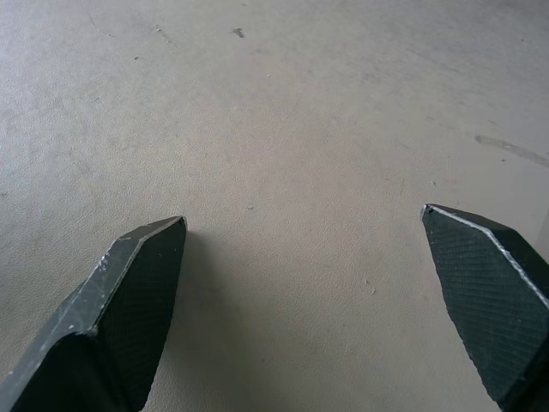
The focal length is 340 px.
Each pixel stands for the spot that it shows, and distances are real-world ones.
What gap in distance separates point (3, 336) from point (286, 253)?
2.93 inches

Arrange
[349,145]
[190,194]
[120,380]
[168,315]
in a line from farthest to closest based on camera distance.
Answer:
[349,145] > [190,194] > [168,315] > [120,380]

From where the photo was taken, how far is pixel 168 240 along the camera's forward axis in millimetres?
86

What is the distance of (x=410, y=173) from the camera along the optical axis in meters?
0.128

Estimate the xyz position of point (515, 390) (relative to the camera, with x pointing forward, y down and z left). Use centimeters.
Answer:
(6.3, 3.5, -4.6)

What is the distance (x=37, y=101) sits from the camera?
123 mm

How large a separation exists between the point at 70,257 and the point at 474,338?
0.105 m

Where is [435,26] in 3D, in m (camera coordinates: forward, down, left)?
(0.217, -0.118, -0.104)

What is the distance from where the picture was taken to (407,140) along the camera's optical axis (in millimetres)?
141

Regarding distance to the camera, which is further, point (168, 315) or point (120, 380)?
point (168, 315)

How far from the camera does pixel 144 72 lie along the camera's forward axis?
0.141m

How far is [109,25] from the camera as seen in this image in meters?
0.157

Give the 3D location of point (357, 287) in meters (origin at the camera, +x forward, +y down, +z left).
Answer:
(0.099, 0.023, -0.024)

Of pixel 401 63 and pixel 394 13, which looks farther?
pixel 394 13

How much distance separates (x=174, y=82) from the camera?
0.140 m

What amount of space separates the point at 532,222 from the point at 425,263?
1.96 inches

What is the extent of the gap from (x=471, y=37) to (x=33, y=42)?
24.4 centimetres

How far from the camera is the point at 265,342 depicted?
0.088 metres

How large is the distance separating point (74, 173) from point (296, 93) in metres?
0.093

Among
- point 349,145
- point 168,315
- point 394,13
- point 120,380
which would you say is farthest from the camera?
point 394,13

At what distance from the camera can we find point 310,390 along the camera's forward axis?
0.270 ft

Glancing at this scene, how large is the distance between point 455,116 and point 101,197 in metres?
0.154

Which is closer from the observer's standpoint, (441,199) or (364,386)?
(364,386)
